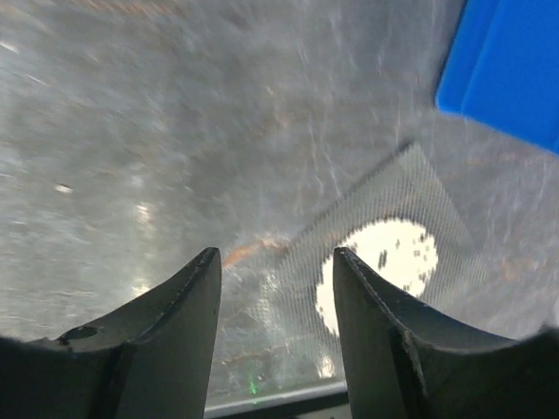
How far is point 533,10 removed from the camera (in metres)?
0.15

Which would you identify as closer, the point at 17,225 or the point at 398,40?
the point at 17,225

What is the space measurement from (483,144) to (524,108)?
75 mm

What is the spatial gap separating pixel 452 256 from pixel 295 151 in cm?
14.5

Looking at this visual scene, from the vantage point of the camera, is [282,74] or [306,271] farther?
[306,271]

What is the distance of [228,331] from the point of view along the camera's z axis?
22.7 cm

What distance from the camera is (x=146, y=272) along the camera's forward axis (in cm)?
19.0

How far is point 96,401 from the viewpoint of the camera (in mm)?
54

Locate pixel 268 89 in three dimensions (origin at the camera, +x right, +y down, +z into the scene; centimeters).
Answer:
(-0.4, -4.9, 16.9)

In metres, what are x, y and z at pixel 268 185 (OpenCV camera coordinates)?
(-0.005, -0.011, 0.192)

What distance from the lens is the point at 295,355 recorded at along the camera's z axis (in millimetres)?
259

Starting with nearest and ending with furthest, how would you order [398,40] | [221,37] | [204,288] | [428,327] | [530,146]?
[428,327] → [204,288] → [221,37] → [398,40] → [530,146]

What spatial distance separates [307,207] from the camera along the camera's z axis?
0.21 meters

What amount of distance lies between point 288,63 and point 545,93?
0.10 m

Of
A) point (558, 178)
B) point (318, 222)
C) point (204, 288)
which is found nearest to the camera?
point (204, 288)

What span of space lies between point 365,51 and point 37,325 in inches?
7.43

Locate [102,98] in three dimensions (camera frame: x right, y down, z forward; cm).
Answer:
(-6.4, -4.0, 14.8)

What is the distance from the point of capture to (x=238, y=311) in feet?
0.73

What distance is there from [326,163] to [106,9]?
0.363 feet

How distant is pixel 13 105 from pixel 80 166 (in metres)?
0.03

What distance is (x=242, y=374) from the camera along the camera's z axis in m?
0.25

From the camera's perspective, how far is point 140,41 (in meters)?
0.14

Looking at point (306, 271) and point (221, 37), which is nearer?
point (221, 37)
